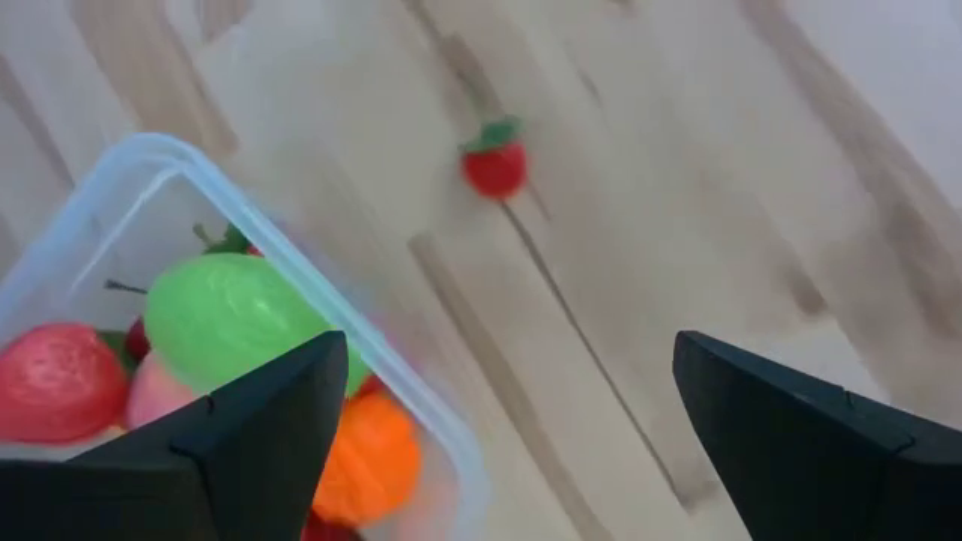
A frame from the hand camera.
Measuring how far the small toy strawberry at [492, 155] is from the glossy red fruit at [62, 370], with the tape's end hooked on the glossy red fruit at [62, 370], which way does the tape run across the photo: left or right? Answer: Right
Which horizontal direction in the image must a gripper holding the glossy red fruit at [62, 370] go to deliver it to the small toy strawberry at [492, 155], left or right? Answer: Right
